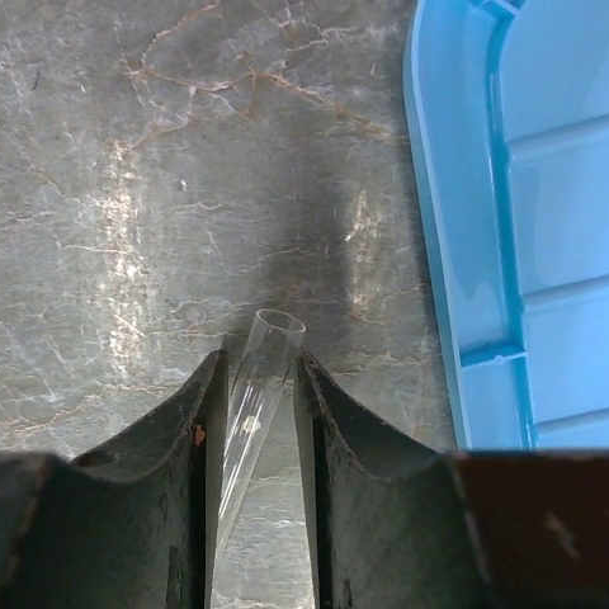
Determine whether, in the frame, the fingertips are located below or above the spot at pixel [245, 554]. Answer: above
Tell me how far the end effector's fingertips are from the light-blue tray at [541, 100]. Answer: 0.102 meters
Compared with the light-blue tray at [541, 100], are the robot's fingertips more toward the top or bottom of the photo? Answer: bottom
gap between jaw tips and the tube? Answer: 0.010 meters
